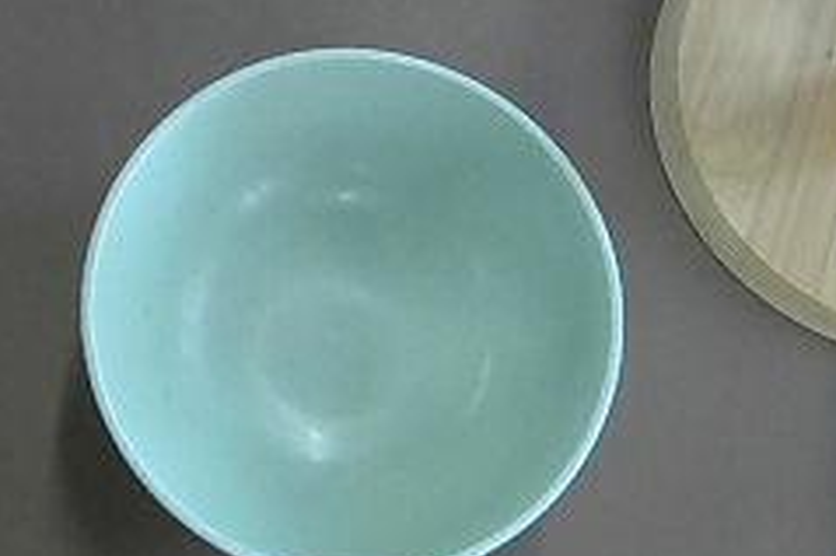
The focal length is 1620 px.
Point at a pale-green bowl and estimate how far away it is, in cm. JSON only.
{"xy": [351, 316], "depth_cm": 44.8}
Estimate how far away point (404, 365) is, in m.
0.444
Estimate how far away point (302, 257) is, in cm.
44.9
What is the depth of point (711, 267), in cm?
46.2
